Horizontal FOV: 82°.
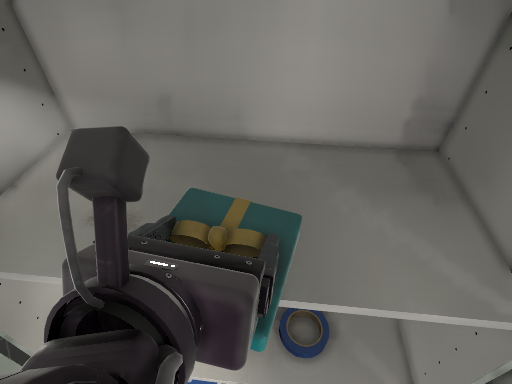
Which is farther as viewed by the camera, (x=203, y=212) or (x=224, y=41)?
(x=224, y=41)

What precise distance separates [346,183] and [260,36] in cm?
28.1

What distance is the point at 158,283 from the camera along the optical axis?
0.468 feet

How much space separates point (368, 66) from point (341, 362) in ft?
1.961

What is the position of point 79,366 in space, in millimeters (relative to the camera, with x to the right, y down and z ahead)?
(-52, 52, 87)

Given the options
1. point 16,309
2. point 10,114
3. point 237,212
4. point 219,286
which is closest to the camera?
point 219,286

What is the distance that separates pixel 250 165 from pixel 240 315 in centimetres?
41.2

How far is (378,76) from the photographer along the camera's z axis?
497 mm

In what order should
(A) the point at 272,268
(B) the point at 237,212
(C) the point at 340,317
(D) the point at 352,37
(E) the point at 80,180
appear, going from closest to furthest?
(E) the point at 80,180 < (A) the point at 272,268 < (B) the point at 237,212 < (D) the point at 352,37 < (C) the point at 340,317

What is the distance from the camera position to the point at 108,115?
604 millimetres

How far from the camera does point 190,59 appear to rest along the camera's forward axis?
51.0 centimetres

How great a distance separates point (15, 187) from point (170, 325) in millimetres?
531

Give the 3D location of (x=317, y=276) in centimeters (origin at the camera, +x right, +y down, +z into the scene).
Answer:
(7.9, 10.8, 37.8)

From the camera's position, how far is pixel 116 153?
10.8 centimetres

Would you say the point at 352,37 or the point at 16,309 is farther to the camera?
the point at 16,309

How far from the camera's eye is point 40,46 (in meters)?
0.521

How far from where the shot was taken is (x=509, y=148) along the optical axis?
403 millimetres

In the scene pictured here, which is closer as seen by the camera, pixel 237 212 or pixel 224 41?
pixel 237 212

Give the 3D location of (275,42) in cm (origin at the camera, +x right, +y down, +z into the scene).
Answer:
(3.2, -24.2, 47.8)

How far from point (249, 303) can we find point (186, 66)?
1.565 feet

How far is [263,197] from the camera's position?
48.4 centimetres

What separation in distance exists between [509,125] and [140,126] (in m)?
0.627

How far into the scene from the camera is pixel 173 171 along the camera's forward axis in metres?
0.531
